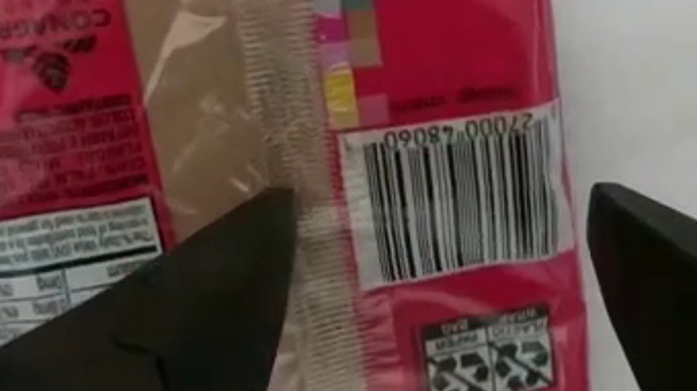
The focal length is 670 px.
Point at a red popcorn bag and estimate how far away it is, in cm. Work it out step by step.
Location: (402, 60)
Edge pixels: (300, 188), (563, 162)
Size in pixels = √((563 − 300)² + (188 − 162)²) = 264 px
Actual size ≈ 4.0 cm
Depth = focal length × actual size / size in pixels = 670 × 4.0 / 264 = 10.2 cm
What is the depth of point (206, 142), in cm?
9.3
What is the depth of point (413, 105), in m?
0.095
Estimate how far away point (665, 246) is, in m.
0.083
